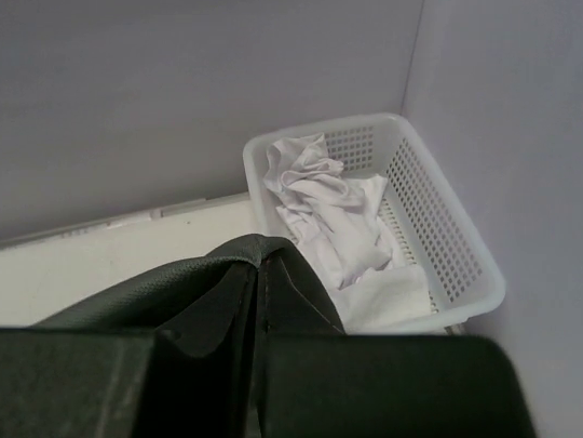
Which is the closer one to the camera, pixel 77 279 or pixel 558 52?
pixel 558 52

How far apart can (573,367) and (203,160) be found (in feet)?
1.764

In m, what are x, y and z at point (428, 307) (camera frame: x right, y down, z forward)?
(0.172, 0.111, 0.539)

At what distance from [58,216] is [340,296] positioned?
48.3cm

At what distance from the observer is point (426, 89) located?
1.927ft

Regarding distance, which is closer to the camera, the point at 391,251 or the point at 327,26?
the point at 327,26

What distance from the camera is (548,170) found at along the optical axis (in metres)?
0.395

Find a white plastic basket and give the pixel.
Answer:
(435, 231)

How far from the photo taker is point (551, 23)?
0.356m

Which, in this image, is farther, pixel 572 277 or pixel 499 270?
pixel 499 270

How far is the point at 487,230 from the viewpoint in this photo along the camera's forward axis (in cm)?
51.7

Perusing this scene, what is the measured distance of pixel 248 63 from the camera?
549 mm

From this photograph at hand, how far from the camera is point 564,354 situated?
428 millimetres

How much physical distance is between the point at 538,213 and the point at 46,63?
1.854 ft

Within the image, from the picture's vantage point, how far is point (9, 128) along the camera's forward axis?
538mm

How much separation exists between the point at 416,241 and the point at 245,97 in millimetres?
326

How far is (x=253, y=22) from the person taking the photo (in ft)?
1.663

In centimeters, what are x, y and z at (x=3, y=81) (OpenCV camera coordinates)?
(-34.5, -16.4, 48.8)
